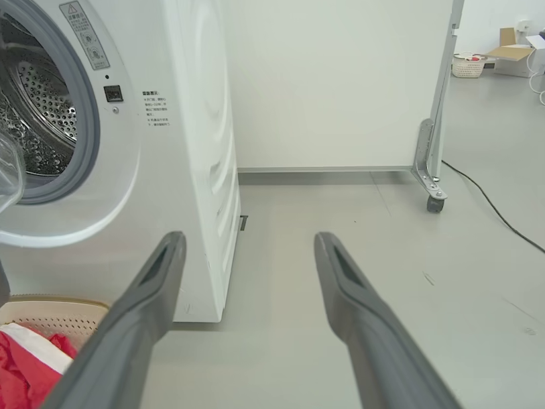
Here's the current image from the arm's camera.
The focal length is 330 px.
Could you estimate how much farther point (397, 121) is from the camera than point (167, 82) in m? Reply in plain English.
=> Point (397, 121) is more remote from the camera than point (167, 82) by 0.687 metres.
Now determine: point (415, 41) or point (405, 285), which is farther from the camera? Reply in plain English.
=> Between point (405, 285) and point (415, 41), the one that lies farther from the camera is point (415, 41).
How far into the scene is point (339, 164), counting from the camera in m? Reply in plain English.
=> In this image, the depth of point (339, 164) is roughly 1.151 metres.
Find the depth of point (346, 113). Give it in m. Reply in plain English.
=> The distance from the camera to point (346, 113) is 1.059 metres.
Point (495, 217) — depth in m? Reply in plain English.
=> The distance between the lens and point (495, 217) is 0.972 metres.
